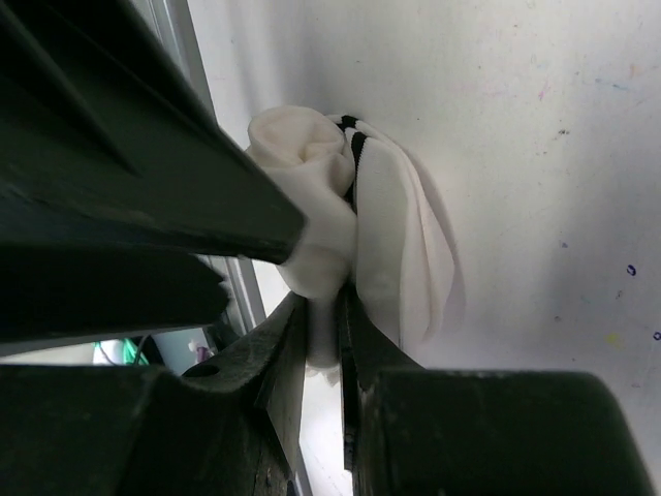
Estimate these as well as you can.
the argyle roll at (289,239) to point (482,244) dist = not in view
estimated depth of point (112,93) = 71 millimeters
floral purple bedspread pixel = not in the image
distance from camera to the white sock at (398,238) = 116 millimeters
